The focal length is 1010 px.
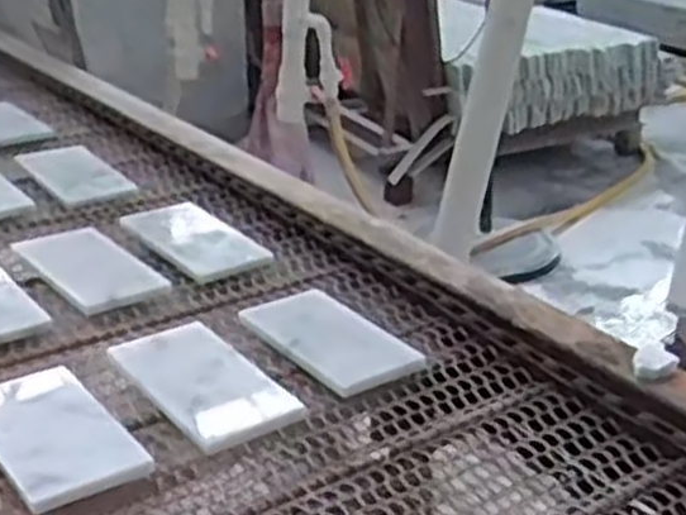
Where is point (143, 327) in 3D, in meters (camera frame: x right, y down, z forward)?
(-0.155, 0.055, 0.816)

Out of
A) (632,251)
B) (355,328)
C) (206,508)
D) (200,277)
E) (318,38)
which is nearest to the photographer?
(206,508)

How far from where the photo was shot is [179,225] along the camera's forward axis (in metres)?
0.964

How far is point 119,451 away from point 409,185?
2192mm

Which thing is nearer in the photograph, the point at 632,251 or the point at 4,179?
the point at 4,179

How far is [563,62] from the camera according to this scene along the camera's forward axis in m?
2.751

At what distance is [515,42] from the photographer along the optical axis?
5.564ft

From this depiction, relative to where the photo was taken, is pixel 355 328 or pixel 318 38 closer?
pixel 355 328

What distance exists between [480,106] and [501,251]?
2.437 ft

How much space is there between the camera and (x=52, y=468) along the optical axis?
0.622 metres

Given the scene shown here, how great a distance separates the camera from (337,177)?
8.071ft

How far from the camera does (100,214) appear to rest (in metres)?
1.020

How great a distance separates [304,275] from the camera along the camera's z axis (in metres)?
0.892

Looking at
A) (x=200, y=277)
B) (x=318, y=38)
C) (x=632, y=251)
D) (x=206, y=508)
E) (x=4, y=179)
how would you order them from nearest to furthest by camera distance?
(x=206, y=508), (x=200, y=277), (x=4, y=179), (x=318, y=38), (x=632, y=251)

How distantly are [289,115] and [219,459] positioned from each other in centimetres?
174.8

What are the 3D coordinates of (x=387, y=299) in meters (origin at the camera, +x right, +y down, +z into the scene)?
(0.038, 0.035, 0.855)

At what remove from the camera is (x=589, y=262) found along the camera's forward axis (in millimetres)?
2597

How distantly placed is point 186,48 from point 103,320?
6.264ft

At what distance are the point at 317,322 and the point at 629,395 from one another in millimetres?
247

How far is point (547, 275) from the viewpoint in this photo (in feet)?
8.335

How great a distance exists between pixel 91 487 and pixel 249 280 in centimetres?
30.9

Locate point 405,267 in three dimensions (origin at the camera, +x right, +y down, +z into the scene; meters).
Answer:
(0.056, 0.009, 0.904)

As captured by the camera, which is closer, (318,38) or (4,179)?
(4,179)
